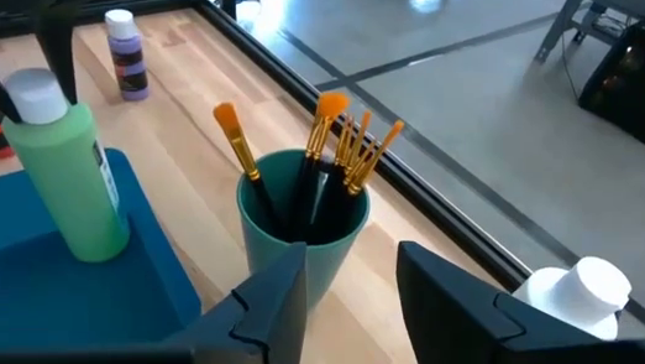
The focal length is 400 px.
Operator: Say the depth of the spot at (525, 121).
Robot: 2.17 m
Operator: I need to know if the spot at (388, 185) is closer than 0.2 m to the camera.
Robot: no
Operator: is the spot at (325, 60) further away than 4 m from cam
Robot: no
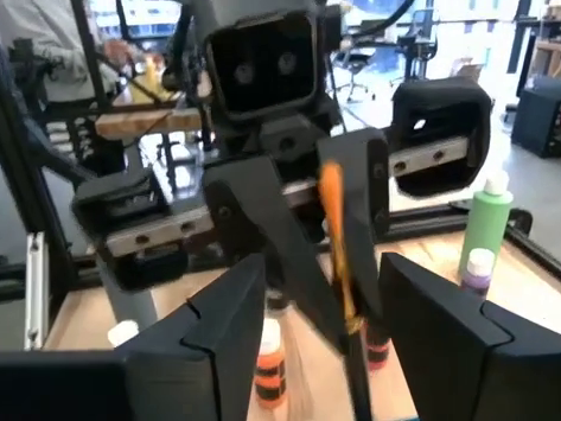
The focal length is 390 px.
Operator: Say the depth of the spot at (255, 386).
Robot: 0.42 m
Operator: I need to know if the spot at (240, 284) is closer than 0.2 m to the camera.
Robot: yes
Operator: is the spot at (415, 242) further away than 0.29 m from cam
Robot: yes
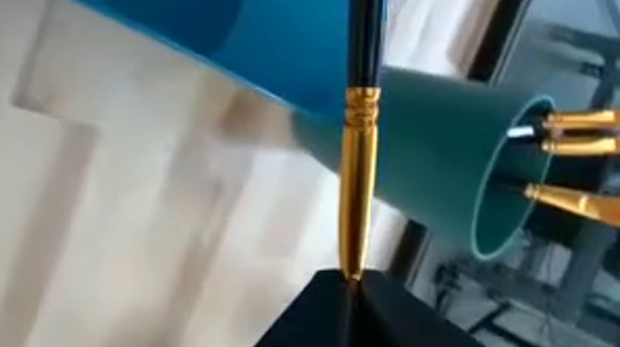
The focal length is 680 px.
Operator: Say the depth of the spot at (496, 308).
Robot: 3.30 m
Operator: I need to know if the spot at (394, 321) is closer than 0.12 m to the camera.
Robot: yes
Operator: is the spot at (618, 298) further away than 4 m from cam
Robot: no
